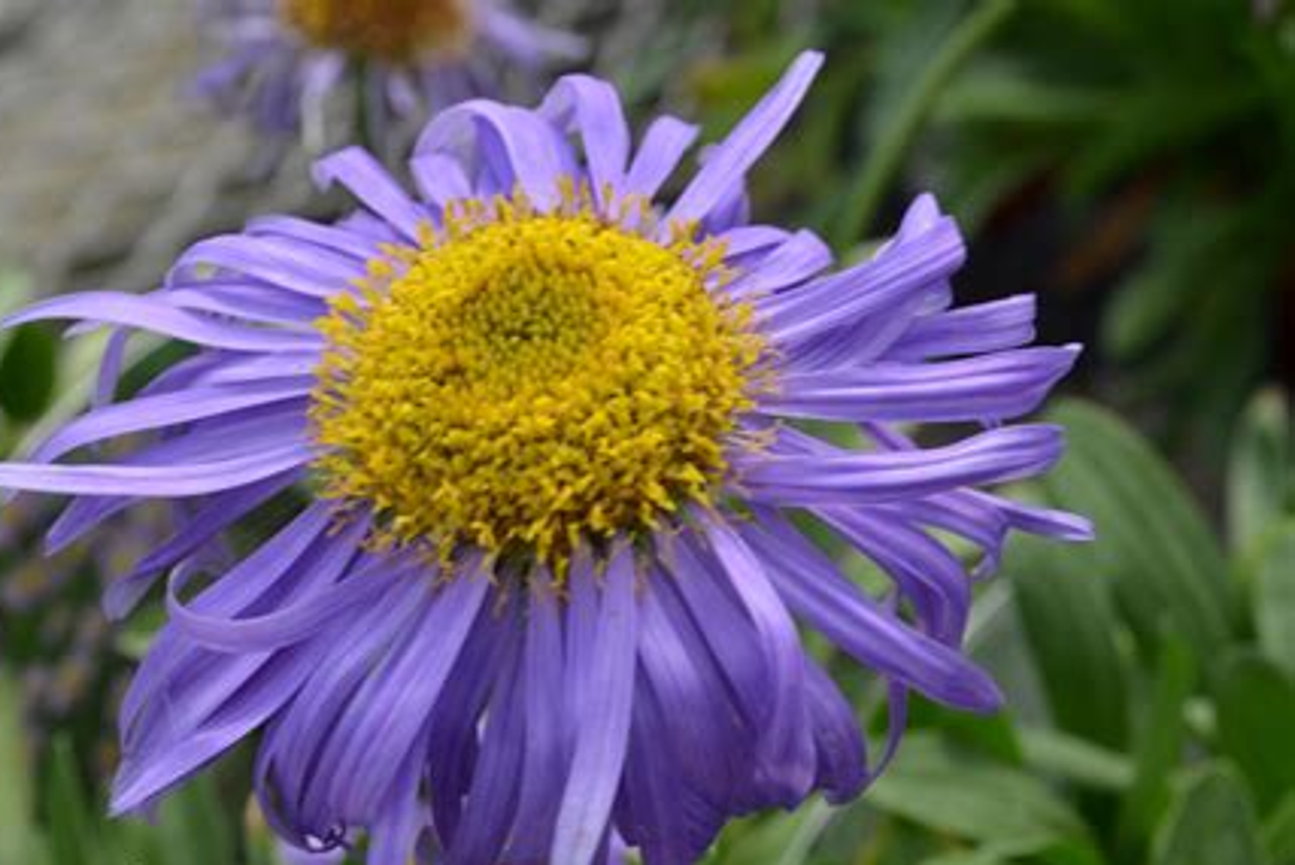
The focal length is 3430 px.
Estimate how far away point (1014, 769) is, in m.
0.187
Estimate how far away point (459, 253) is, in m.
0.142
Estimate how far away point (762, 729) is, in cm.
12.7
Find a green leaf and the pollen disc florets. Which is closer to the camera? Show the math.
Green leaf: pixel (1144, 529), depth: about 20.6 cm
Pollen disc florets: pixel (532, 380), depth: about 13.7 cm
Comparison: 13.7 < 20.6
Closer to the camera: pollen disc florets
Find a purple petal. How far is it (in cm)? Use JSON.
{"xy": [598, 726], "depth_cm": 12.6}
